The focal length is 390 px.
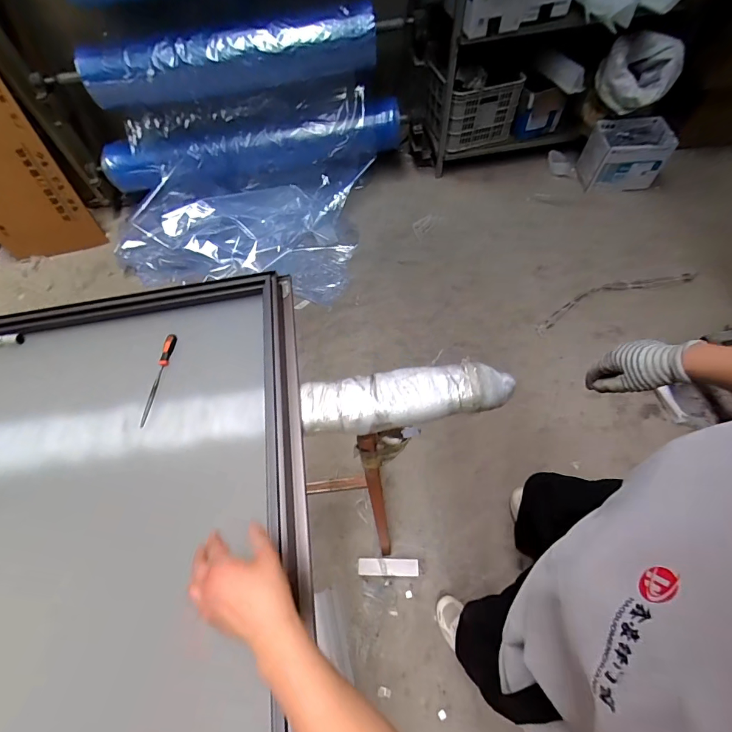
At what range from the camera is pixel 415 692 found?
45.43 inches

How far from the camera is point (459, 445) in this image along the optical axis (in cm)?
145.3

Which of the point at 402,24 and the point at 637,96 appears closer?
the point at 402,24

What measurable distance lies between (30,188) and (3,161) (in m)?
0.13

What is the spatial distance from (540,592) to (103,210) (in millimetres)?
2697

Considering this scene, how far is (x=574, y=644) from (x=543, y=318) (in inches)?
63.42

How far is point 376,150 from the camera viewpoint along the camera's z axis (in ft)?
6.43

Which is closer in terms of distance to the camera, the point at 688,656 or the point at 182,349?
the point at 688,656

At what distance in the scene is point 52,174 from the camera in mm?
1743

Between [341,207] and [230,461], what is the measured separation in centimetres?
158.5

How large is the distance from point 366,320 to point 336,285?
0.23 metres

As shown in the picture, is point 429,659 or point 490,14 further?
point 490,14

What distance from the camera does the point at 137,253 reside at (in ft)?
6.22

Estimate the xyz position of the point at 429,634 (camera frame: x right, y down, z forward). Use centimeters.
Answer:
(19.5, 83.1, 123.2)

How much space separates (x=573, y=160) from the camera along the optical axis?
2109 millimetres

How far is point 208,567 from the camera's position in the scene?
0.39m

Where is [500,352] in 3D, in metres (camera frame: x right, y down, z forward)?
(0.566, -0.058, 1.672)

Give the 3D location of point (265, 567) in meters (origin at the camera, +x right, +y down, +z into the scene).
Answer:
(-0.098, 0.195, 0.379)

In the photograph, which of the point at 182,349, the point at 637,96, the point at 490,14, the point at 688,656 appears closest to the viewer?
the point at 688,656

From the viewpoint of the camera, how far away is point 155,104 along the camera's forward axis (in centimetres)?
169.0

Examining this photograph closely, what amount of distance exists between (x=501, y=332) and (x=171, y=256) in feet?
5.21

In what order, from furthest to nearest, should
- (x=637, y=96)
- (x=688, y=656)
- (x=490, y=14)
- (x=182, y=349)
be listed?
1. (x=637, y=96)
2. (x=490, y=14)
3. (x=182, y=349)
4. (x=688, y=656)

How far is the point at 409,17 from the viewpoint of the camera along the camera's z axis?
1.61 metres
